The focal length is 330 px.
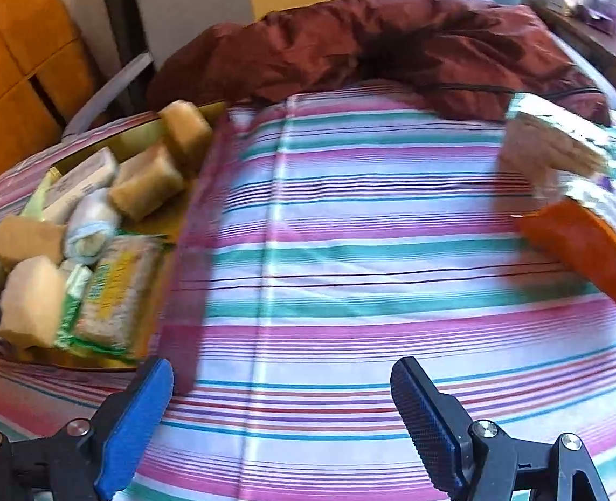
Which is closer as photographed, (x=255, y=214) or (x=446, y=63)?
(x=255, y=214)

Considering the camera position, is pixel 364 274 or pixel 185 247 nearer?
pixel 185 247

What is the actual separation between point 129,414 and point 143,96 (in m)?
1.211

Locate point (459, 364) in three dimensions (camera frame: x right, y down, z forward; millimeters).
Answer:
(90, 65, 172)

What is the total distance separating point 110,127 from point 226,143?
34.9 cm

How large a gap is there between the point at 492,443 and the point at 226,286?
0.639 feet

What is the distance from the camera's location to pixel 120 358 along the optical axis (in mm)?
199

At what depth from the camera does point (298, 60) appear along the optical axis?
0.329 m

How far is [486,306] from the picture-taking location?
191 millimetres

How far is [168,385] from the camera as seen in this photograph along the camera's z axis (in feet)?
0.332

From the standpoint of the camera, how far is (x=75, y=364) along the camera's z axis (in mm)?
196

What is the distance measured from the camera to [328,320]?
20.2cm

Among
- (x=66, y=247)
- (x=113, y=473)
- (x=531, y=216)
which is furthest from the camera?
(x=66, y=247)

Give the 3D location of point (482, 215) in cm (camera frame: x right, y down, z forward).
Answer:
(13.9, -2.9, 23.7)

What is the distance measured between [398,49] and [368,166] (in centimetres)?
19.3

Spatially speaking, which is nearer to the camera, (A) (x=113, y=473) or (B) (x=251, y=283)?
(A) (x=113, y=473)

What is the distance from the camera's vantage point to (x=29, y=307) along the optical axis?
0.547ft

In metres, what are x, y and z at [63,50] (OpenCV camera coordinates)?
(-0.964, -0.843, 0.890)

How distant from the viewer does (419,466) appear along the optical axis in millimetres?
141

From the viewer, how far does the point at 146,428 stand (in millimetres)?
80

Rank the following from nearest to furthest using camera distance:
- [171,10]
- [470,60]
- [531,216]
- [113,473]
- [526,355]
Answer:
[113,473], [526,355], [531,216], [470,60], [171,10]

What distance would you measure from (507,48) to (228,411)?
44.4 cm

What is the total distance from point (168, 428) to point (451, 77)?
40.6 centimetres
